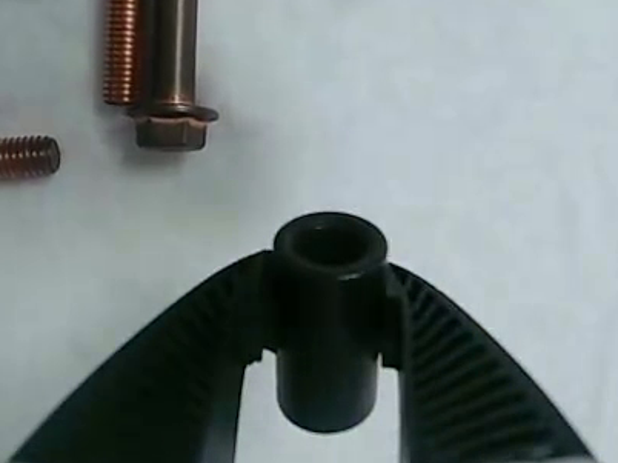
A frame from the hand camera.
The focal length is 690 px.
From the camera's viewpoint, the farther of the spot at pixel (586, 271) and the sleeve seen at (329, 336) is the spot at pixel (586, 271).
The distance between the lens and the spot at pixel (432, 40) is 164 millimetres.
The estimated depth of the spot at pixel (531, 429) from the camera is 89 millimetres.
Along the camera's viewing axis, the spot at pixel (566, 45) is 164 millimetres out.
The camera's distance to the spot at pixel (196, 385) comes out to 100 millimetres.
The image puts the spot at pixel (557, 389) at a depth of 173 millimetres.
